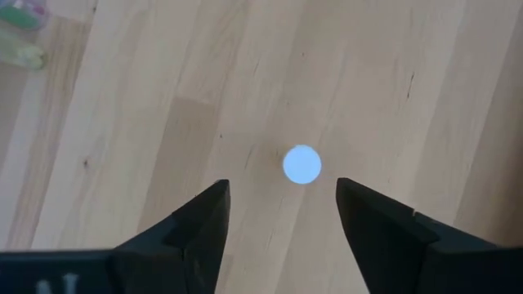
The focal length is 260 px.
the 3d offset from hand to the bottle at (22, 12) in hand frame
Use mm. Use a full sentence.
The arm brings its fingertips to the bottle at (22, 12) by translating the gripper 219 mm left, 83 mm up and 158 mm forward.
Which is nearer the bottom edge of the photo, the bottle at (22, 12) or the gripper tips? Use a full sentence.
The gripper tips are nearer the bottom of the photo than the bottle at (22, 12).
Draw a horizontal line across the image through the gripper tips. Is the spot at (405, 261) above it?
No.
